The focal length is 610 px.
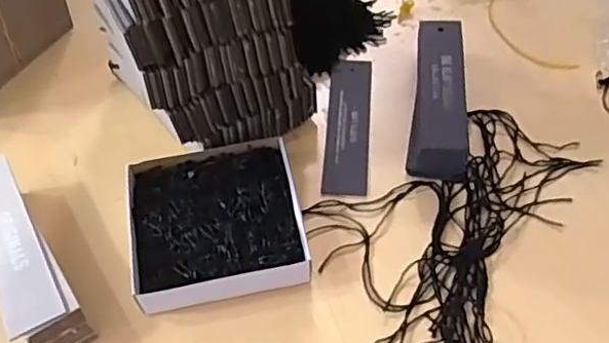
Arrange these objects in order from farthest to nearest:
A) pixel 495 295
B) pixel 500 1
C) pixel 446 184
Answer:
1. pixel 500 1
2. pixel 446 184
3. pixel 495 295

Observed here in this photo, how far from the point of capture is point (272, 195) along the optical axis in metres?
0.39

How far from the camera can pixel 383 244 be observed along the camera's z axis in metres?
0.39

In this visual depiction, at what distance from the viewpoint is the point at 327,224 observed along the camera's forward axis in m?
0.40

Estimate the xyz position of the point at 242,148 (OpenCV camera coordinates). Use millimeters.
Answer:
(-41, -15, 412)

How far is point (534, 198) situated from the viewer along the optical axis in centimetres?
40.9

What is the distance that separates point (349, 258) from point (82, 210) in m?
0.18

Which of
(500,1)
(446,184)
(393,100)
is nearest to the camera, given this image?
(446,184)

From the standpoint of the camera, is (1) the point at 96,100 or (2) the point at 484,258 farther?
(1) the point at 96,100

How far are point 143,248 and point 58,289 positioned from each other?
0.05 meters

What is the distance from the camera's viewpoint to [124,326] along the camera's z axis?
36.5 centimetres

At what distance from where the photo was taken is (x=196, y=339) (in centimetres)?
36.1

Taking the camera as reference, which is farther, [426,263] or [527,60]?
[527,60]

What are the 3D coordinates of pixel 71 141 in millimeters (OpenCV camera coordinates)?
(-170, -22, 449)

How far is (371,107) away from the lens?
46.4 centimetres

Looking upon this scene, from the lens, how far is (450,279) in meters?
0.37

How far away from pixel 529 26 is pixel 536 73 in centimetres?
5.4

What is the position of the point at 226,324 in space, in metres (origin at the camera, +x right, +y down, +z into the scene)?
(-0.047, 0.091, 0.367)

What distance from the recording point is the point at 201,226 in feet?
1.25

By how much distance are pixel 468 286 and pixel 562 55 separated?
0.742 feet

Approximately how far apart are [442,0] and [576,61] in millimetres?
123

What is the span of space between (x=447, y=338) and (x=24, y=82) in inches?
14.54

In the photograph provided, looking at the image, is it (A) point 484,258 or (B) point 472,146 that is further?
(B) point 472,146
